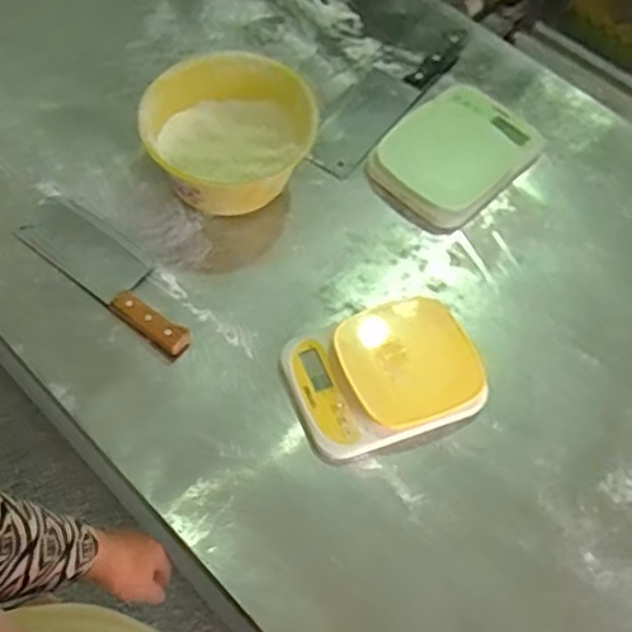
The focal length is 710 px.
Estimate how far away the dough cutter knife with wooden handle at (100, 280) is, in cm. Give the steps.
Edges: (32, 214), (191, 341)
True size ≈ 24.0 cm
Size in the image = √((191 − 32)² + (341 − 214)²) = 203 px
Depth = focal length × true size ÷ size in the image = 710 × 24.0 ÷ 203 = 83.9 cm
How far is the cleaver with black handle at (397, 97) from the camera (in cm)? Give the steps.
Edges: (458, 33), (325, 172)
True size ≈ 25.4 cm
Size in the image = √((458 − 325)² + (172 − 33)²) = 192 px
Depth = focal length × true size ÷ size in the image = 710 × 25.4 ÷ 192 = 93.9 cm
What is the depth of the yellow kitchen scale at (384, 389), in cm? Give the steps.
Edges: (295, 408), (472, 342)
True size ≈ 20.5 cm
Size in the image = √((472 − 295)² + (408 − 342)²) = 189 px
Depth = focal length × true size ÷ size in the image = 710 × 20.5 ÷ 189 = 77.0 cm
